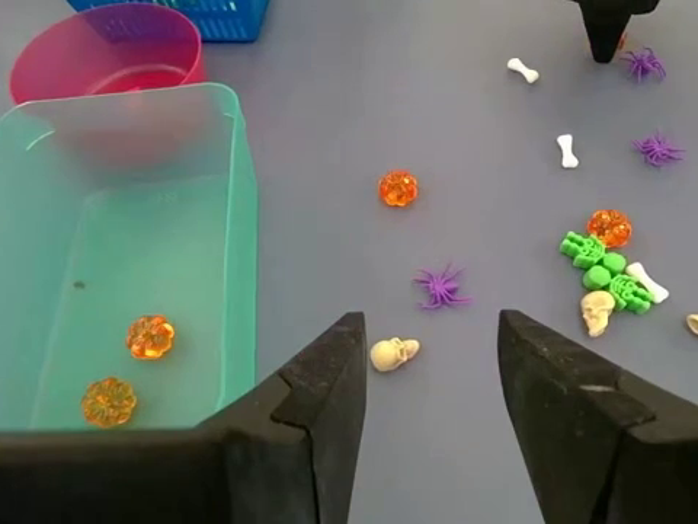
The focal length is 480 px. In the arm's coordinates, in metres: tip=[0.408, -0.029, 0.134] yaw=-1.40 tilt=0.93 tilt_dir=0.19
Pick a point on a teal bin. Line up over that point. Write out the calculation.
Teal bin: pixel (9, 248)
Spot straight below the gripper: (416, 455)
Gap right in the picture: about -0.204 m
Gap up in the picture: about 0.091 m
Picture right, in the arm's axes = (cos(yaw), sin(yaw)) = (cos(-1.40), sin(-1.40)) = (0.170, -0.985)
Picture up, in the arm's axes = (-sin(yaw), cos(yaw)) = (0.985, 0.170)
Move = gap right * picture right + gap up * picture up = -0.204 * (0.170, -0.985) + 0.091 * (0.985, 0.170) = (0.055, 0.216) m
New position = tip + move = (0.408, -0.029) + (0.055, 0.216) = (0.463, 0.187) m
Length of the move = sqrt(0.055^2 + 0.216^2) = 0.223 m
Lined up before the move (within 0.02 m)? 0.223 >= 0.02, so no
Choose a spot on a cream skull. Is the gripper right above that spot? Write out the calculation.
Cream skull: pixel (393, 352)
Spot straight below the gripper: (416, 455)
Gap right in the picture: about -0.011 m
Gap up in the picture: about 0.044 m
Picture right, in the arm's axes = (cos(yaw), sin(yaw)) = (cos(-1.40), sin(-1.40)) = (0.170, -0.985)
Picture up, in the arm's axes = (-sin(yaw), cos(yaw)) = (0.985, 0.170)
Move = gap right * picture right + gap up * picture up = -0.011 * (0.170, -0.985) + 0.044 * (0.985, 0.170) = (0.041, 0.018) m
New position = tip + move = (0.408, -0.029) + (0.041, 0.018) = (0.449, -0.011) m
Length of the move = sqrt(0.041^2 + 0.018^2) = 0.045 m
Lined up (within 0.02 m)? 0.045 >= 0.02, so no
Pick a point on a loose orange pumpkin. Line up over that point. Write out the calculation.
Loose orange pumpkin: pixel (399, 188)
Spot straight below the gripper: (416, 455)
Gap right in the picture: about -0.005 m
Gap up in the picture: about 0.151 m
Picture right, in the arm's axes = (cos(yaw), sin(yaw)) = (cos(-1.40), sin(-1.40)) = (0.170, -0.985)
Picture up, in the arm's axes = (-sin(yaw), cos(yaw)) = (0.985, 0.170)
Move = gap right * picture right + gap up * picture up = -0.005 * (0.170, -0.985) + 0.151 * (0.985, 0.170) = (0.148, 0.031) m
New position = tip + move = (0.408, -0.029) + (0.148, 0.031) = (0.556, 0.002) m
Length of the move = sqrt(0.148^2 + 0.031^2) = 0.151 m
Lined up before the move (within 0.02 m)? 0.151 >= 0.02, so no
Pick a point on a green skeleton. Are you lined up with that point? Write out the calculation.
Green skeleton: pixel (605, 272)
Spot straight below the gripper: (416, 455)
Gap right in the picture: about 0.103 m
Gap up in the picture: about 0.088 m
Picture right, in the arm's axes = (cos(yaw), sin(yaw)) = (cos(-1.40), sin(-1.40)) = (0.170, -0.985)
Picture up, in the arm's axes = (-sin(yaw), cos(yaw)) = (0.985, 0.170)
Move = gap right * picture right + gap up * picture up = 0.103 * (0.170, -0.985) + 0.088 * (0.985, 0.170) = (0.104, -0.086) m
New position = tip + move = (0.408, -0.029) + (0.104, -0.086) = (0.512, -0.115) m
Length of the move = sqrt(0.104^2 + (-0.086)^2) = 0.135 m
Lined up (within 0.02 m)? 0.135 >= 0.02, so no
